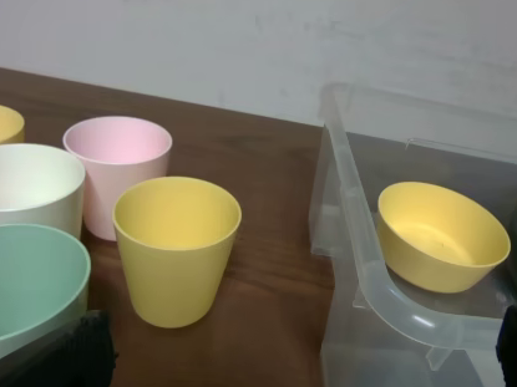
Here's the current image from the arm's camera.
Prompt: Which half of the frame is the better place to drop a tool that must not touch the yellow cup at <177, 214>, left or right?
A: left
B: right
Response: B

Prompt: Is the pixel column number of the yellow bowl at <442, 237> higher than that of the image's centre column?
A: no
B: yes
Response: B

